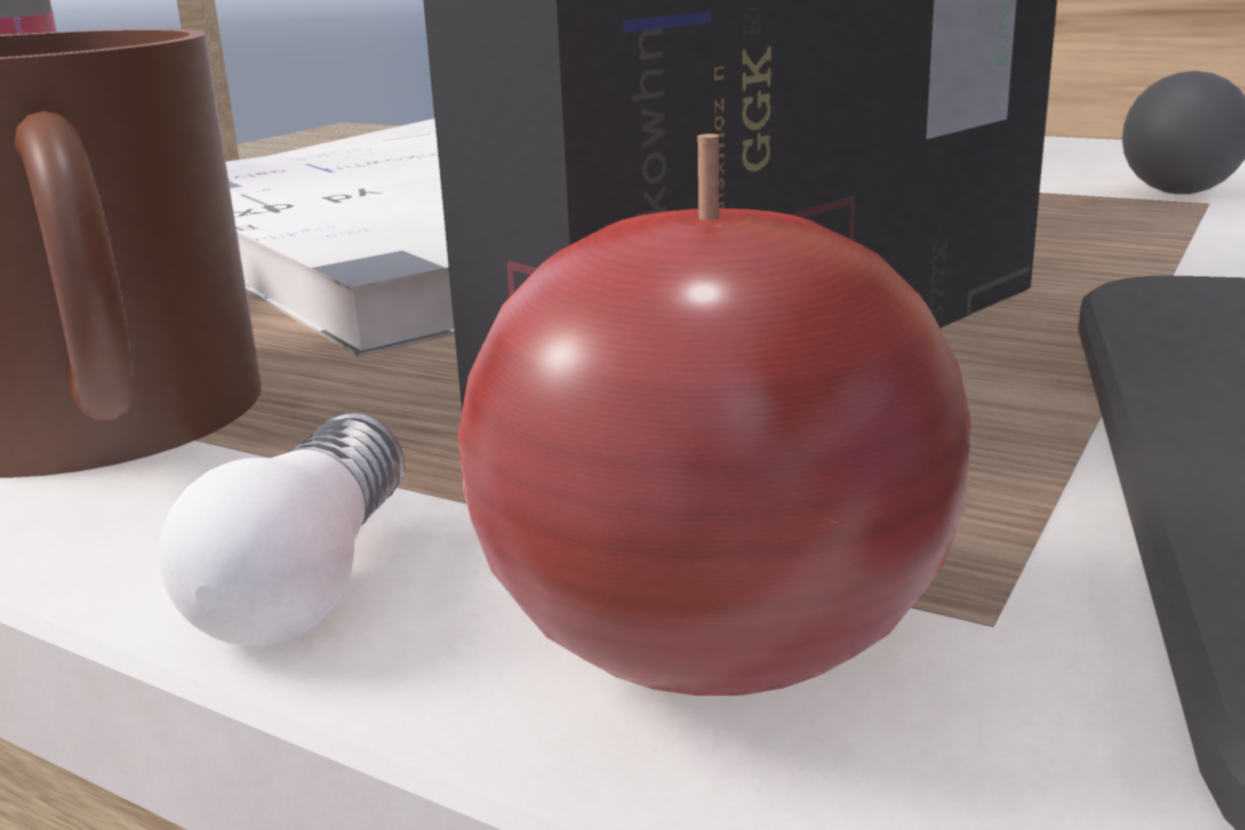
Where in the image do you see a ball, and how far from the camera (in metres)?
(1186, 132), 0.409 metres

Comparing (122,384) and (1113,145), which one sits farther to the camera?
(1113,145)

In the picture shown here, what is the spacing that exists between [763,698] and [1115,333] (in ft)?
0.48

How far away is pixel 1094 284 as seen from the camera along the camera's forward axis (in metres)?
0.33

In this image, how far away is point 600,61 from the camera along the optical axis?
0.20 meters

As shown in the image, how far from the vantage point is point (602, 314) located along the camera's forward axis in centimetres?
13.7

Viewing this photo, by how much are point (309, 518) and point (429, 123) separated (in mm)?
538

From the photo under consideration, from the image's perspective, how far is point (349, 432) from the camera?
0.653 ft

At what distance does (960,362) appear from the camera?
28.0 centimetres

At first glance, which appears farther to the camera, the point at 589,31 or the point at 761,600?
the point at 589,31

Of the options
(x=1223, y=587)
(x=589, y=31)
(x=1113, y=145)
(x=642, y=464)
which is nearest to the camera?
(x=642, y=464)

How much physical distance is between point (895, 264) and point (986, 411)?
46 mm

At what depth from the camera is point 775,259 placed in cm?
14.0

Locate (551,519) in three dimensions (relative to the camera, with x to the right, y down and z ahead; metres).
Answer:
(-0.008, 0.012, 0.136)

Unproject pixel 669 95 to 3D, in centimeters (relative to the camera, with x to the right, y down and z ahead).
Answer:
(0.8, -5.7, 21.5)

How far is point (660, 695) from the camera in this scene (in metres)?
0.16

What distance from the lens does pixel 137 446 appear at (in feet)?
0.80

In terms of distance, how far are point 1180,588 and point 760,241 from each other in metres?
0.08

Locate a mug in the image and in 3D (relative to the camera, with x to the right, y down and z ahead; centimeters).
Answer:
(156,246), at (-9.2, -3.3, 23.6)
